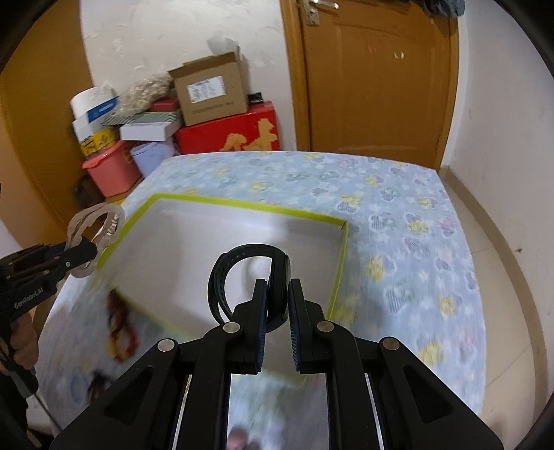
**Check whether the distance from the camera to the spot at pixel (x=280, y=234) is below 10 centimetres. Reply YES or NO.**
NO

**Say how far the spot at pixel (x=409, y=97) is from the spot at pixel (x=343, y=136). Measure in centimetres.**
41.6 centimetres

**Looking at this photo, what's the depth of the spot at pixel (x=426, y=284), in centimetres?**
17.3 centimetres

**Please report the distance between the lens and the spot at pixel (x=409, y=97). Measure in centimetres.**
71.5 centimetres

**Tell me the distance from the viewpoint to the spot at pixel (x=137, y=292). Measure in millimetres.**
207 millimetres

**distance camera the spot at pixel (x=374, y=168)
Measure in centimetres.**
31.4 centimetres

